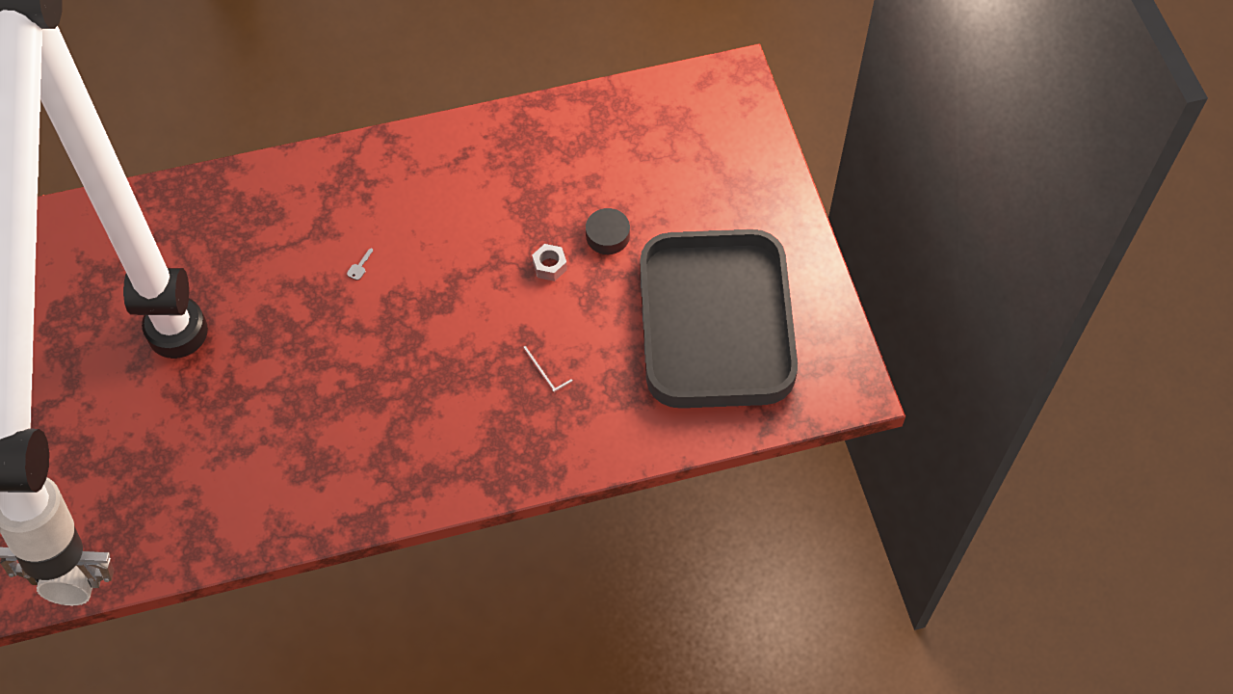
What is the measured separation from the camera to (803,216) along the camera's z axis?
2.00 m

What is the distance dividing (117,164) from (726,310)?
2.426 feet

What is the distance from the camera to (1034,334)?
184.6cm

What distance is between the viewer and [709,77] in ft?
6.91

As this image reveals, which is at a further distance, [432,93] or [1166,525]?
[432,93]

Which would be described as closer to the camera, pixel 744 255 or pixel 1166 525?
pixel 744 255

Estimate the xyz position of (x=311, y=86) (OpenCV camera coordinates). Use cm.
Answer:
(-63.3, -54.1, 323.3)

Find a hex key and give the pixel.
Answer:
(543, 374)

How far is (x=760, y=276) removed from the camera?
195.1 cm

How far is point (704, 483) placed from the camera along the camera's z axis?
2.80 m

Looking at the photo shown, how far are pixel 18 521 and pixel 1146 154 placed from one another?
1100 mm

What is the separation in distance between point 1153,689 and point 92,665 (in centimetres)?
179.4

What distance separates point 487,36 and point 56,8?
1.92 m

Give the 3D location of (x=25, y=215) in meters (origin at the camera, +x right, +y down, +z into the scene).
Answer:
(-0.523, -0.116, 1.378)

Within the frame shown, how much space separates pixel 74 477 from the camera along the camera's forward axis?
71.92 inches

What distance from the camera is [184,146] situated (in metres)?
3.16

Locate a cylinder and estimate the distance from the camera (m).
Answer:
[608,231], 1.961 m

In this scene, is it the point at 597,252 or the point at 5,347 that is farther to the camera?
the point at 597,252

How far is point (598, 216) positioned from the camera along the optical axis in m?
1.97
